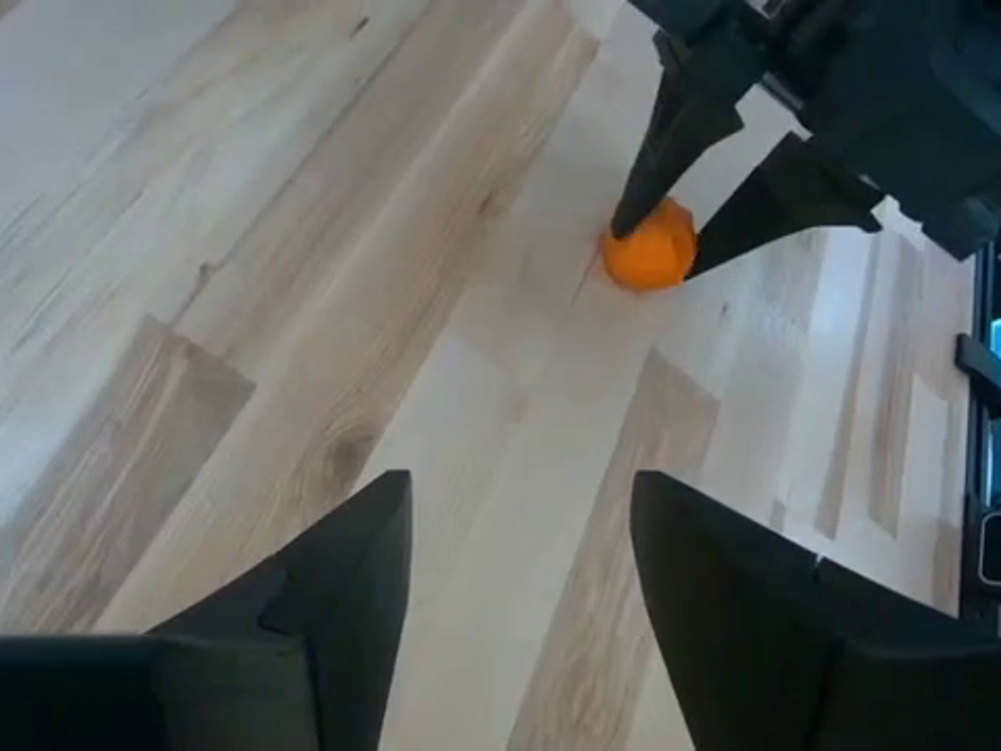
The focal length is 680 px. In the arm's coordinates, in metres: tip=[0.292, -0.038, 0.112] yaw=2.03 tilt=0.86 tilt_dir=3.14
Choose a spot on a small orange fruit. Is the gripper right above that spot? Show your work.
Small orange fruit: at (649, 259)
Spot straight below the gripper: (326, 579)
Error right in the image ≈ 0.124 m
Error up in the image ≈ 0.138 m
Image right, in the arm's axes = (cos(yaw), sin(yaw)) = (cos(2.03), sin(2.03)) = (-0.443, 0.896)
Image up, in the arm's axes = (-sin(yaw), cos(yaw)) = (-0.896, -0.443)
Move = error right · image right + error up · image up = 0.124 · (-0.443, 0.896) + 0.138 · (-0.896, -0.443) = (-0.179, 0.050) m
Target = tip + move = (0.292, -0.038) + (-0.179, 0.050) = (0.113, 0.012) m
Length of the move = √((-0.179)² + 0.050²) = 0.186 m
Lined up (within 0.02 m)? 0.186 ≥ 0.02, so no
